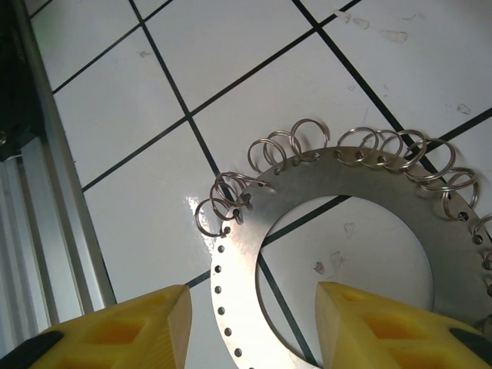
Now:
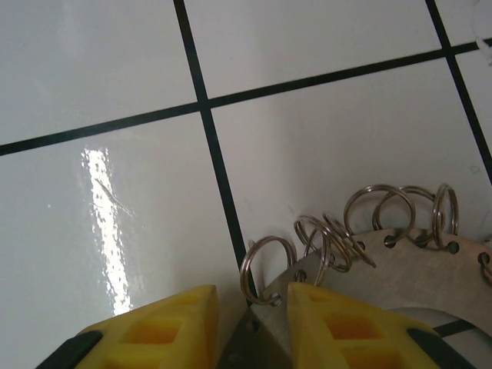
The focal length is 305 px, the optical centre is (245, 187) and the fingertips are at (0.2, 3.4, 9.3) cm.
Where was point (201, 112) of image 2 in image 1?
[188, 120]
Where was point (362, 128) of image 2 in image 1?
[274, 94]
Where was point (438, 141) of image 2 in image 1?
[323, 81]
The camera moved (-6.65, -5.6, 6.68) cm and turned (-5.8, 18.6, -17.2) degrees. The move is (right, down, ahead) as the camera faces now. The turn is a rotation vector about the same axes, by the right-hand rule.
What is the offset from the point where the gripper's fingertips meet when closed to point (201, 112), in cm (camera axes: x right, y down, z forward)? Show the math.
Match in image 1: (188, 120)
Lens distortion: small
With the camera's turn undone = (188, 120) rotated by (5.8, -18.6, 17.2) degrees = (105, 45)
Parallax in x = 105 − 201 = -96 px
Pixels from centre = 105 − 245 = -140 px
Depth = (focal length × move right − pixels from centre × move ahead) ÷ parallax = (305 × (-6.65) − (-140) × 6.68) ÷ (-96) = (-2028.25 − (-935.2)) ÷ (-96) = -1093.05 ÷ (-96) = 11.4 cm
Right of the camera = (x − centre x) × depth ÷ focal length = (201 − 245) × 11.4 ÷ 305 = -1.6 cm
Down from the camera = (y − centre y) × depth ÷ focal length = (112 − 187) × 11.4 ÷ 305 = -2.8 cm
Offset = (right, down, depth) − fingertips = (-1.6, -2.8, 11.4) − (0.2, 3.4, 9.3) = (-1.8, -6.2, 2.1) cm
Would closing now pinch that exact spot? no
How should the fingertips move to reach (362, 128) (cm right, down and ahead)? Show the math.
Match in image 1: (274, 94)
Lens distortion: small
With the camera's turn undone = (274, 94) rotated by (5.8, -18.6, 17.2) degrees = (207, 57)
Parallax in x = 207 − 362 = -155 px
Pixels from centre = 207 − 245 = -38 px
Depth = (focal length × move right − pixels from centre × move ahead) ÷ parallax = (305 × (-6.65) − (-38) × 6.68) ÷ (-155) = (-2028.25 − (-253.84)) ÷ (-155) = -1774.41 ÷ (-155) = 11.4 cm
Right of the camera = (x − centre x) × depth ÷ focal length = (362 − 245) × 11.4 ÷ 305 = 4.4 cm
Down from the camera = (y − centre y) × depth ÷ focal length = (128 − 187) × 11.4 ÷ 305 = -2.2 cm
Offset = (right, down, depth) − fingertips = (4.4, -2.2, 11.4) − (0.2, 3.4, 9.3) = (4.2, -5.6, 2.1) cm
Would closing now pinch that exact spot? no
